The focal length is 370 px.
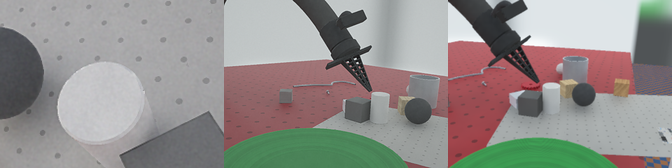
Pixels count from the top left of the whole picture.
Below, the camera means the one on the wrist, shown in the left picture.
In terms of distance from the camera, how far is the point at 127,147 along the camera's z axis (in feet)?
0.532

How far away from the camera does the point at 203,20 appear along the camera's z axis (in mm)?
235

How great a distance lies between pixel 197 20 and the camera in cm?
23.6

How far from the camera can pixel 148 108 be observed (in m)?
0.165

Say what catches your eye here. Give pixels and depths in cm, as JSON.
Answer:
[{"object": "cylinder", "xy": [107, 112], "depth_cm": 15.4}]
